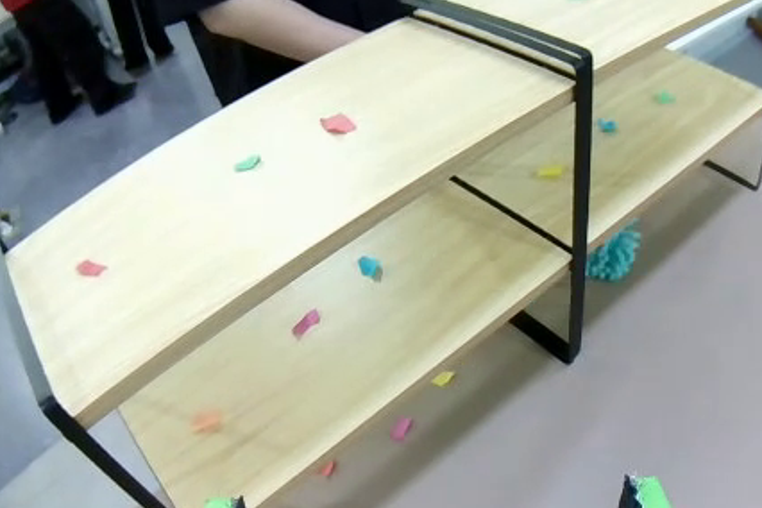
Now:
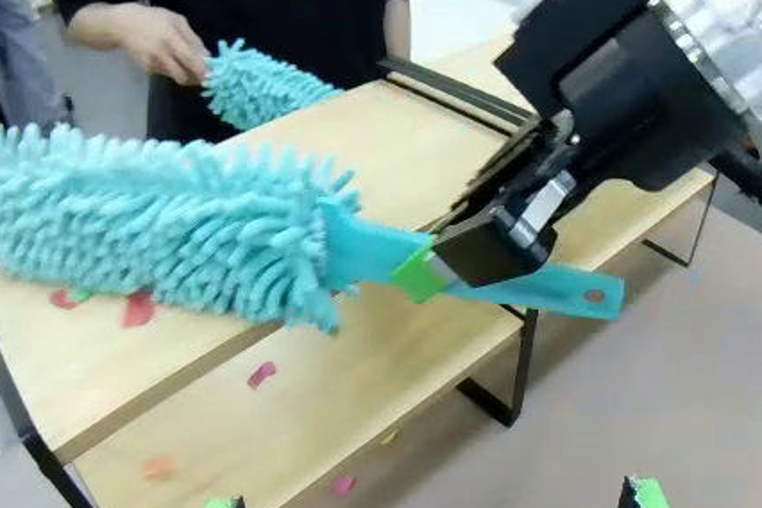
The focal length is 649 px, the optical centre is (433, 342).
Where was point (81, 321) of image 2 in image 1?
[104, 287]
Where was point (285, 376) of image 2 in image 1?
[329, 323]
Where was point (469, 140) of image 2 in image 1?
[497, 71]
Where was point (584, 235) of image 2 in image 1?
[637, 159]
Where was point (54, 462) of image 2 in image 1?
[76, 428]
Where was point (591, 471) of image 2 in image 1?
[653, 408]
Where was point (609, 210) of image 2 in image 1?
[663, 132]
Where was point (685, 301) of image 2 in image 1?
[754, 227]
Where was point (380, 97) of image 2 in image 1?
[407, 35]
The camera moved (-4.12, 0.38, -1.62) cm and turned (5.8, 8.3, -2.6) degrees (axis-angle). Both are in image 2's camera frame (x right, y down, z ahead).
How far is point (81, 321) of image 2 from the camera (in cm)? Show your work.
In image 1: (104, 287)
Lens distortion: too large to triangulate
Depth ≈ 34.8 cm
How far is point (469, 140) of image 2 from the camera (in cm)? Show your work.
In image 1: (497, 71)
Lens distortion: too large to triangulate
Depth ≈ 48.5 cm
